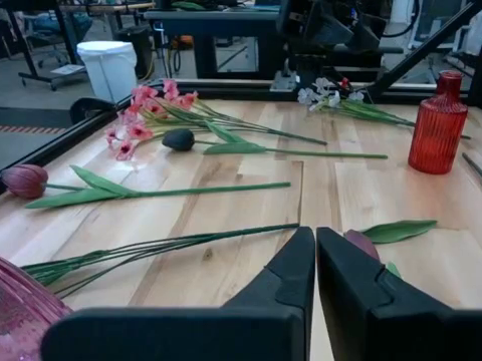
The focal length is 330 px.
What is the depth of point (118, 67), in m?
2.80
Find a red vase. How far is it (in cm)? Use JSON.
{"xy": [442, 113], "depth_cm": 39.7}
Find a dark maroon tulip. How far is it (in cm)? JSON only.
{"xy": [25, 176], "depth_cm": 36.4}
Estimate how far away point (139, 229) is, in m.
0.33
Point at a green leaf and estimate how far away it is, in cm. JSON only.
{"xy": [85, 196], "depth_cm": 37.3}
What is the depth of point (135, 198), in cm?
38.1
